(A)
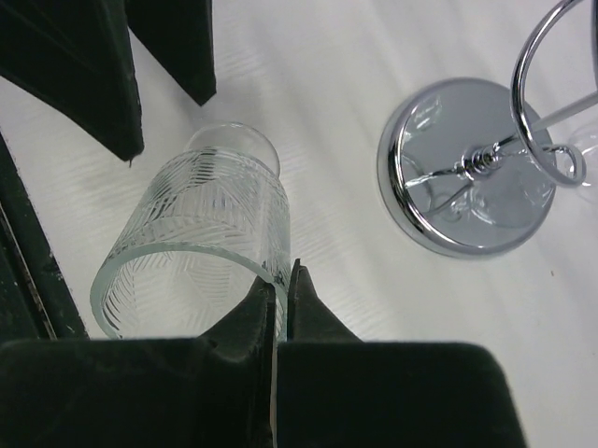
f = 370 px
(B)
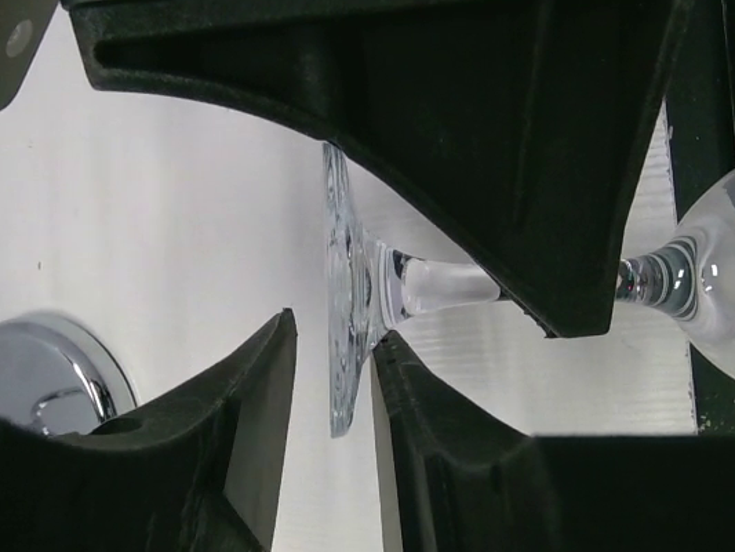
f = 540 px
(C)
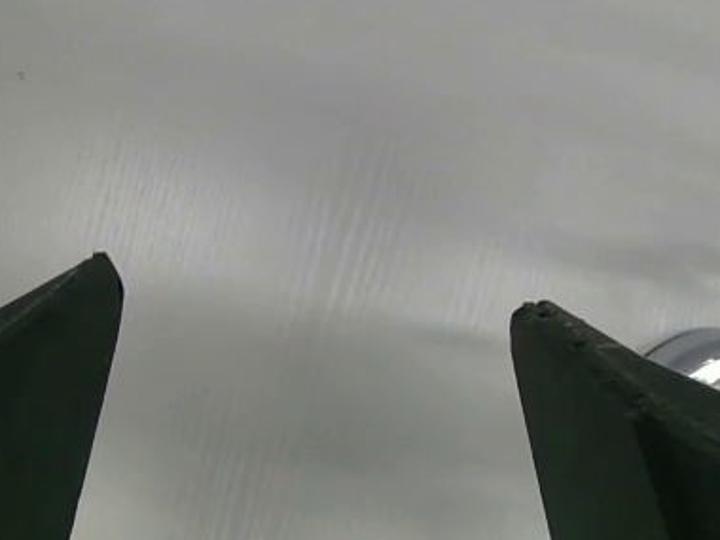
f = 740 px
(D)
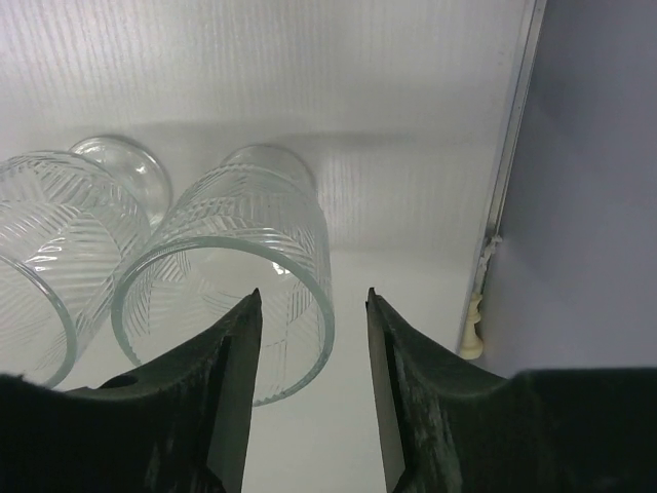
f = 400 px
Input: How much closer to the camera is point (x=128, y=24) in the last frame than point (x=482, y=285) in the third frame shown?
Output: 17.7 cm.
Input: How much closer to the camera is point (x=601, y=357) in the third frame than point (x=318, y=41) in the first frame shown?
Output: 18.8 cm.
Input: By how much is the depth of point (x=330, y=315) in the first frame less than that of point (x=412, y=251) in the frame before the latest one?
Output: 25.4 cm.
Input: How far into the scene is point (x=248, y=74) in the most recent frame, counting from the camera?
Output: Approx. 19.0 cm.
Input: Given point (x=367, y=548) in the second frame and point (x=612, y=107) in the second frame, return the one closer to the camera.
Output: Point (x=612, y=107) in the second frame.
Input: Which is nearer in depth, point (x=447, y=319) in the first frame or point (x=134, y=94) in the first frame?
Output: Point (x=134, y=94) in the first frame.
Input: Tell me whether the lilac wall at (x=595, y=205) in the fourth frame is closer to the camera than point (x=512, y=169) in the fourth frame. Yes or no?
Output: Yes.
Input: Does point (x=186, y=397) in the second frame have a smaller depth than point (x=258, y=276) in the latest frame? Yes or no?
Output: Yes.
